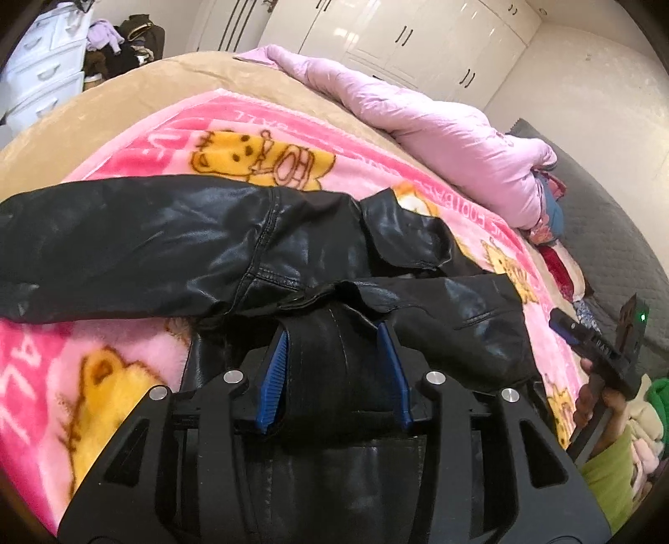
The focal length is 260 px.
depth at pixel <247, 266>:
7.6 in.
farther from lens, pixel <475, 78> or pixel <491, 323>:
Pixel <475, 78>.
pixel <290, 83> z-depth:
34.3 in.
distance from camera to pixel <326, 368>:
5.6 in.
spatial distance pixel <326, 368> to pixel <247, 266>:
3.9 in.
pixel <366, 403> depth:
6.0 in.
camera-to-pixel <241, 177> distance:
11.9 in.
